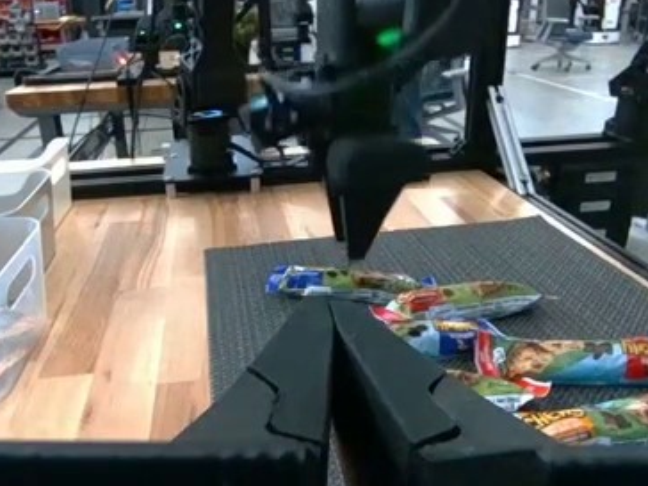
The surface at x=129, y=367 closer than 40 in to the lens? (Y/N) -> Y
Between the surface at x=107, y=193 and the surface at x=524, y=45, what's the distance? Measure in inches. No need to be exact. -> 176 in
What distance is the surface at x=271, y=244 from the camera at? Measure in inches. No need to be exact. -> 23 in
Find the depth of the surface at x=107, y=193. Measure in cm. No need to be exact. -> 74 cm
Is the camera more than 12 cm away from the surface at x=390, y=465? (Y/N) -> N
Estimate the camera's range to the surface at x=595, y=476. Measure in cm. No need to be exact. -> 4 cm
